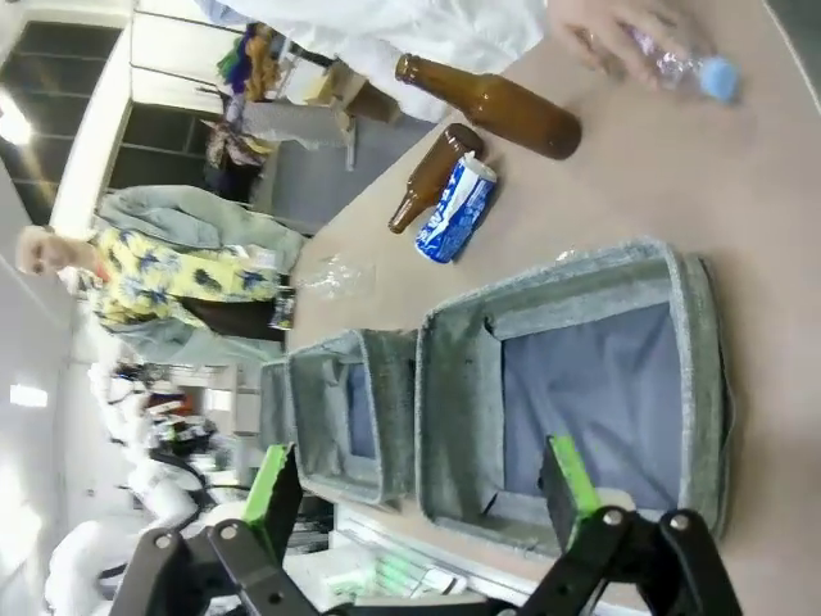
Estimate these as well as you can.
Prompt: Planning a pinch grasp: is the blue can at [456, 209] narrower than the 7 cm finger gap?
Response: Yes.

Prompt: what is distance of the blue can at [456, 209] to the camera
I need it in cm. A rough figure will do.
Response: Along the camera's viewing axis, the blue can at [456, 209] is 52 cm out.

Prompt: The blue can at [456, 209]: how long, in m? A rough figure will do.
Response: At its longest, the blue can at [456, 209] measures roughly 0.13 m.

